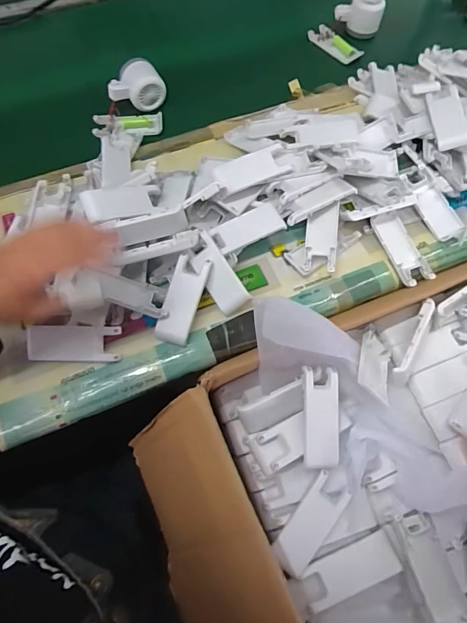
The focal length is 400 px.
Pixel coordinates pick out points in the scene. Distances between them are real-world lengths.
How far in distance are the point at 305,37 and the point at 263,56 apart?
0.304 ft

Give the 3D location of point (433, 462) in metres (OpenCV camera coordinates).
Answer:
(0.211, 0.160, 0.420)

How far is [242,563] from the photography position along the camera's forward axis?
36.7 centimetres

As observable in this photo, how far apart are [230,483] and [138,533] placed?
9.70 inches

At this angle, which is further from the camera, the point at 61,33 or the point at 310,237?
the point at 61,33

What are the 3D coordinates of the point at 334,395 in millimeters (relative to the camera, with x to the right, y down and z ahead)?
(107, 90, 422)

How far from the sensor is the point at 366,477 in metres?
0.430

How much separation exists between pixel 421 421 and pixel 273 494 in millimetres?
184

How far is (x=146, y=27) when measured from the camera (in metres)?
0.786

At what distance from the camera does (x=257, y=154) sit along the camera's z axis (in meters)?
0.491

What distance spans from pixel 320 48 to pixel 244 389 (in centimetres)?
65.4

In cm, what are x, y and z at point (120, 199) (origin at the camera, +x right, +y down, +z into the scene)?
(-13.5, -13.4, 47.4)

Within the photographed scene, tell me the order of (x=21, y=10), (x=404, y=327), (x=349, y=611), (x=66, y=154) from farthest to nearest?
(x=21, y=10) > (x=66, y=154) > (x=404, y=327) > (x=349, y=611)

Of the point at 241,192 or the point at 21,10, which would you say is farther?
the point at 21,10

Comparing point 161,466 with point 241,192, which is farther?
point 241,192

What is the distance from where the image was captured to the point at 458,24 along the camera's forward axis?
0.793 m

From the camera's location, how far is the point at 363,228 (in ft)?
1.720

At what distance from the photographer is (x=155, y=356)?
451mm

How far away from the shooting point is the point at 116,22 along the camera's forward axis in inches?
30.66

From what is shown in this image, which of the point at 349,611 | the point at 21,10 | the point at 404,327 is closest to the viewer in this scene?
the point at 349,611

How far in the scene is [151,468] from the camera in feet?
1.519

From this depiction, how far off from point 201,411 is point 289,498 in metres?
0.135
